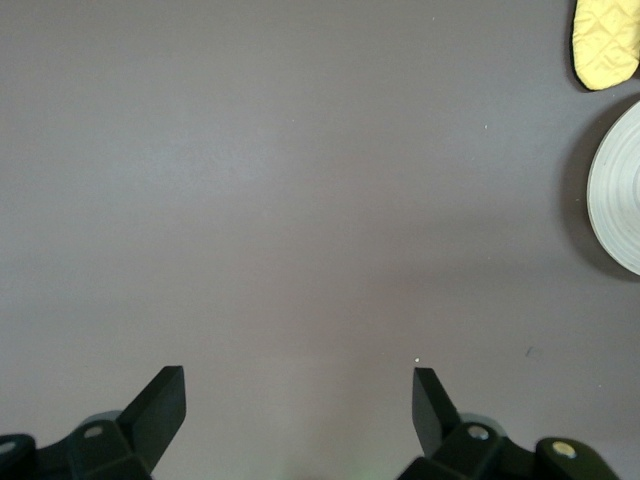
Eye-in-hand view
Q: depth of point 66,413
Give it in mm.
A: 685
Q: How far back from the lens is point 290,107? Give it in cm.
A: 59.6
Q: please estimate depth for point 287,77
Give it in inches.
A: 23.2
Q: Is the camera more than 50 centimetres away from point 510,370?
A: Yes
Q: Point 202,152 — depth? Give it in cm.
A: 61.0
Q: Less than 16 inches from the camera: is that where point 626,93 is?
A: No
